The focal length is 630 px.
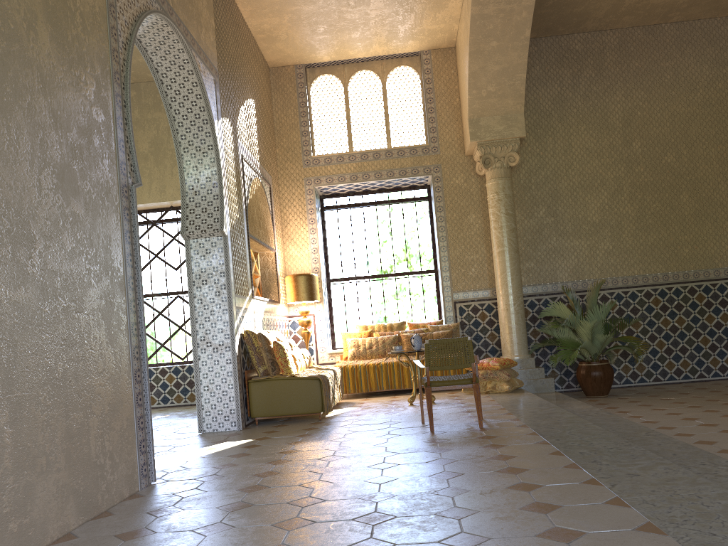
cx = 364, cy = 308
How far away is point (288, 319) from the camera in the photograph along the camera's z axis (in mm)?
14852

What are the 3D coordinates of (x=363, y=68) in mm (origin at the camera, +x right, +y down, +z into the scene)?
(-9, -5847, 15363)

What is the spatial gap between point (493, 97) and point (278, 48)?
16.3ft

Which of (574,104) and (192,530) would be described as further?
(574,104)

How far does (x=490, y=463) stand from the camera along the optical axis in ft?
20.0

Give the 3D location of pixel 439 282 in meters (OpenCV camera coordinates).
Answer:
(1.85, -0.63, 15.42)

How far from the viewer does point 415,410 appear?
10607mm

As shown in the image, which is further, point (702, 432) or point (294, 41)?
point (294, 41)

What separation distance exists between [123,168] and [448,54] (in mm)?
10683

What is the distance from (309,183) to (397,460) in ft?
32.0

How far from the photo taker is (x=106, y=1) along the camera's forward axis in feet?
21.0

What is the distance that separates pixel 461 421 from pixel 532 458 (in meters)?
2.80

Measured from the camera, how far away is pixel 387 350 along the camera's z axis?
1401cm

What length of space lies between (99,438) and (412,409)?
6.23 m

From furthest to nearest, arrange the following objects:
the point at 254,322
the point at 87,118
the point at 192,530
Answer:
1. the point at 254,322
2. the point at 87,118
3. the point at 192,530

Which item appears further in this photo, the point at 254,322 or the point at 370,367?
the point at 370,367

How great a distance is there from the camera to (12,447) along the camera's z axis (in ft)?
14.1

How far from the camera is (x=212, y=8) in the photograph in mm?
10472

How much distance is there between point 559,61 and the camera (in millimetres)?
14798

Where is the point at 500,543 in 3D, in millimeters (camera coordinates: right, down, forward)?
(832, 1438, 3847)

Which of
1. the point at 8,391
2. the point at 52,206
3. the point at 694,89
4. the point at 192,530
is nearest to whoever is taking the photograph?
the point at 8,391

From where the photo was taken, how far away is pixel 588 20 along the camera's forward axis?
46.7 feet

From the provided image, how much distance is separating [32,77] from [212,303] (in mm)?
5388
